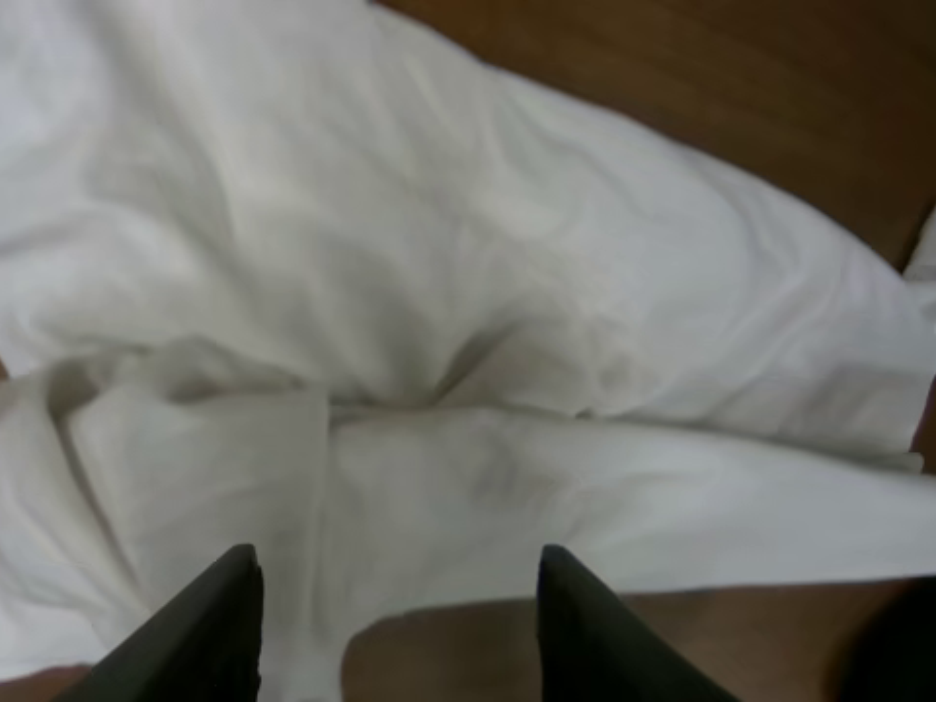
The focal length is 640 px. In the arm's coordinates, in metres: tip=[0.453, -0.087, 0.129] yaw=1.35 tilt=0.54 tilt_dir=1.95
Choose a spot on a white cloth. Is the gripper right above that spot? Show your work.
White cloth: at (424, 293)
Going straight down, the gripper lands at: (227, 398)
Gap right in the image ≈ 0.075 m
Gap up in the image ≈ 0.032 m
Image right, in the arm's axes = (cos(yaw), sin(yaw)) = (cos(1.35), sin(1.35)) = (0.219, 0.976)
Image up, in the arm's axes = (-sin(yaw), cos(yaw)) = (-0.976, 0.219)
Move = gap right × image right + gap up × image up = 0.075 × (0.219, 0.976) + 0.032 × (-0.976, 0.219) = (-0.015, 0.080) m
Goal = tip + move = (0.453, -0.087) + (-0.015, 0.080) = (0.438, -0.007) m
Distance to move = √((-0.015)² + 0.080²) = 0.081 m
Lined up (within 0.02 m)? 0.081 ≥ 0.02, so no
